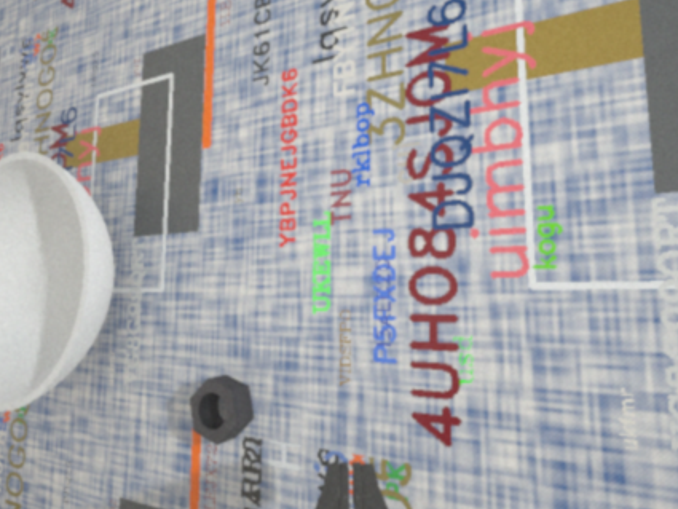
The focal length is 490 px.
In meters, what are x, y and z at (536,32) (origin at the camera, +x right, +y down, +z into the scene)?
(0.057, -0.064, 0.140)

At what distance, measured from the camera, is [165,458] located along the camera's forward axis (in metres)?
0.19

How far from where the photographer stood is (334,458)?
160 mm

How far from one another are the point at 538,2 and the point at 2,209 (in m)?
0.24

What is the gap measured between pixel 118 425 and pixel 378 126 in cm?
15.9

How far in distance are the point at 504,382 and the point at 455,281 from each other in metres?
0.03

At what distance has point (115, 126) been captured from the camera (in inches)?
8.79

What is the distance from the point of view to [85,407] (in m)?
0.22

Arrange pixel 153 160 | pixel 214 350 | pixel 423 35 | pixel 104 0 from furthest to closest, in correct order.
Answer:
pixel 104 0, pixel 153 160, pixel 214 350, pixel 423 35

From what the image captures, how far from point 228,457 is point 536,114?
152 millimetres

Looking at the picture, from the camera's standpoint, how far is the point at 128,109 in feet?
0.72

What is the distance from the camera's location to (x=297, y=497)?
0.540 feet

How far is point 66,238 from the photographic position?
0.23m

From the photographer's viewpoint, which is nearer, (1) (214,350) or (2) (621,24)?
(2) (621,24)

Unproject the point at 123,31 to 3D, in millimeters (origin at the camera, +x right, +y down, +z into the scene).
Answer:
(-101, -105, 227)

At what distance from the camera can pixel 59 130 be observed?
243 mm

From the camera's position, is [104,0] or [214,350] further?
[104,0]
